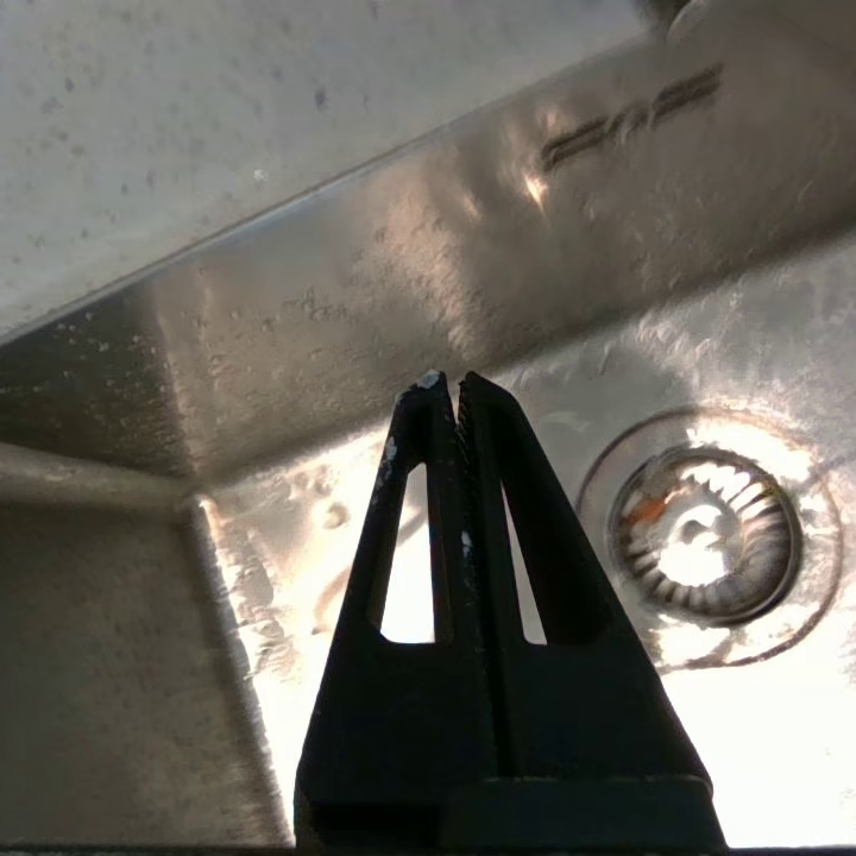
Measured across, the drain at (702, 524) comes to 8.6 cm.
The estimated depth of the drain at (702, 524) from the camera is 36.8 cm.
